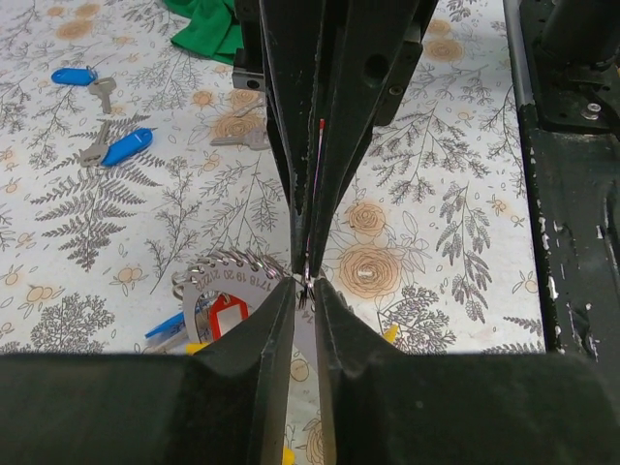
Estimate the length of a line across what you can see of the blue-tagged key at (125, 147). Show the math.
Real span ≈ 4.4 cm
Opposite edges: (103, 159), (151, 133)
Apparent span = √((151 − 103)² + (159 − 133)²) = 55 px
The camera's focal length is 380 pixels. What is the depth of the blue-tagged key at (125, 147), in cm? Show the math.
Distance from the camera = focal length × real span / apparent span = 380 × 4.4 / 55 = 30.4 cm
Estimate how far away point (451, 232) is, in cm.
26.1
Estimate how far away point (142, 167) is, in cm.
30.4
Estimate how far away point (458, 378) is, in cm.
3.3
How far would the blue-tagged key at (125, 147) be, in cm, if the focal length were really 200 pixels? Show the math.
Distance from the camera = focal length × real span / apparent span = 200 × 4.4 / 55 = 16.0 cm
